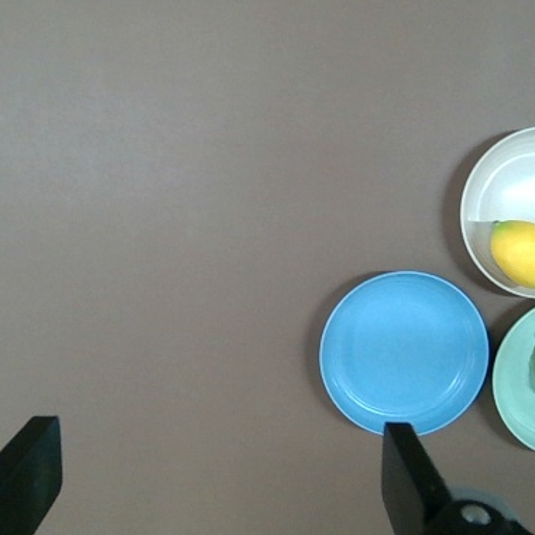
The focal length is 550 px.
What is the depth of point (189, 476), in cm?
67.6
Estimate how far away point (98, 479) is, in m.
0.68
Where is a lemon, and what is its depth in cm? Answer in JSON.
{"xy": [527, 253], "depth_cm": 58.7}
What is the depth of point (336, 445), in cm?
67.2
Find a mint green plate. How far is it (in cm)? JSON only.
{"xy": [524, 411], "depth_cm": 65.4}
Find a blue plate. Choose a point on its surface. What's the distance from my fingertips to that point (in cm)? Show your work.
Where the fingertips would meet: at (222, 448), depth ≈ 16.4 cm
Blue plate: at (404, 340), depth ≈ 65.5 cm
Forward = object depth − fingertip depth = 65.5 − 16.4 = 49.1 cm
Right of the fingertips ≈ 18.7 cm
Down from the fingertips ≈ 5.7 cm
Straight-line distance = √(forward² + right² + down²) = √(49.1² + 18.7² + 5.7²) = 52.8 cm
